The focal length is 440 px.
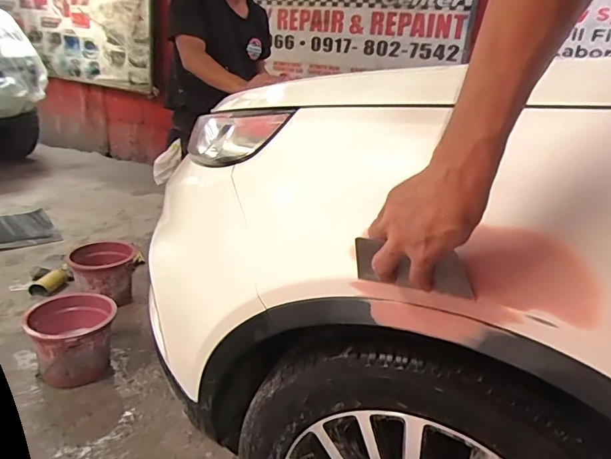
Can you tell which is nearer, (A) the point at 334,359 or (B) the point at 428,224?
(B) the point at 428,224

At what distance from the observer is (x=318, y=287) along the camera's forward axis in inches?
24.27

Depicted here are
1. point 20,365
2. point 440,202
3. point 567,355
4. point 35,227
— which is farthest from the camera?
point 35,227

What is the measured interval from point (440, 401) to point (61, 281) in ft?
5.134

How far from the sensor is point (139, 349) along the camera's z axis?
1.493 metres

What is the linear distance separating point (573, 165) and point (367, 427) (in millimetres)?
476

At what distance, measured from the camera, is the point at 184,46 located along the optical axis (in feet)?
4.249

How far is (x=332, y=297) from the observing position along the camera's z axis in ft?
2.012

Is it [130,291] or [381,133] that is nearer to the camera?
[381,133]

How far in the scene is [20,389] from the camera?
1243mm

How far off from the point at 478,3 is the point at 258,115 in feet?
7.486

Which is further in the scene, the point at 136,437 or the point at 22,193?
the point at 22,193

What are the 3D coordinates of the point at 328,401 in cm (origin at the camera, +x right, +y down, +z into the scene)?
(3.7, 27.4, 70.9)

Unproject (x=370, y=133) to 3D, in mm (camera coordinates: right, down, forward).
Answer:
(95, -140, 648)

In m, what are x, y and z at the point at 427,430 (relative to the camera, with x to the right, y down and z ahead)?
(0.182, 0.299, 0.661)

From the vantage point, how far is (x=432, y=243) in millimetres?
439

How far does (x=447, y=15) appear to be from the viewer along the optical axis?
8.367 ft

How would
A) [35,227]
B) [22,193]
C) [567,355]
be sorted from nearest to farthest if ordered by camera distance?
[567,355]
[35,227]
[22,193]

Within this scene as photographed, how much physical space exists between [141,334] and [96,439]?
483 millimetres

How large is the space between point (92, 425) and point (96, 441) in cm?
6.3

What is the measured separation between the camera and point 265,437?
769mm

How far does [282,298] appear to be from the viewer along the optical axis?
0.656 meters

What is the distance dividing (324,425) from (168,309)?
1.342 ft
